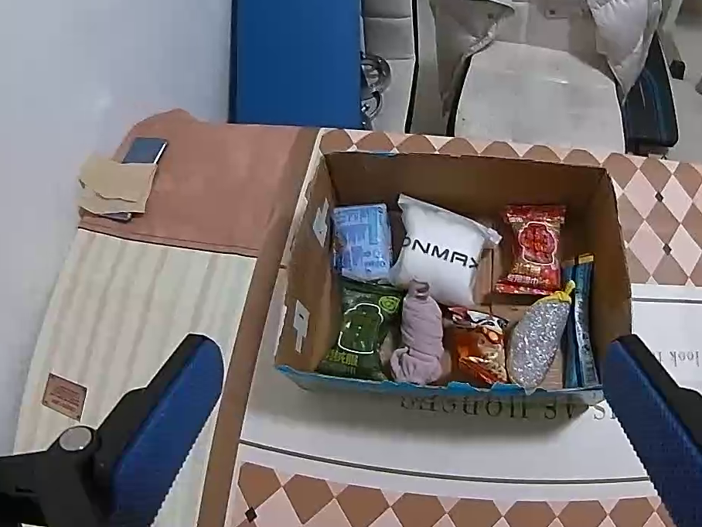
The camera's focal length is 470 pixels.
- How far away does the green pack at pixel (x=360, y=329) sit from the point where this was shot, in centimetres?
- 48.3 cm
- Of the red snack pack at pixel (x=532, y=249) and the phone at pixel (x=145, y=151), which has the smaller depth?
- the red snack pack
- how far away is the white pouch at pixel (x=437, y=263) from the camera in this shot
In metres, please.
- 0.521 m
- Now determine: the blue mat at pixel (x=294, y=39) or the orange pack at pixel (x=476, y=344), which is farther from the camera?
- the blue mat
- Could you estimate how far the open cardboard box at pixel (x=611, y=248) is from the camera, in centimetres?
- 48.7 cm
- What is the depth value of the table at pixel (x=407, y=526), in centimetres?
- 41.6 cm
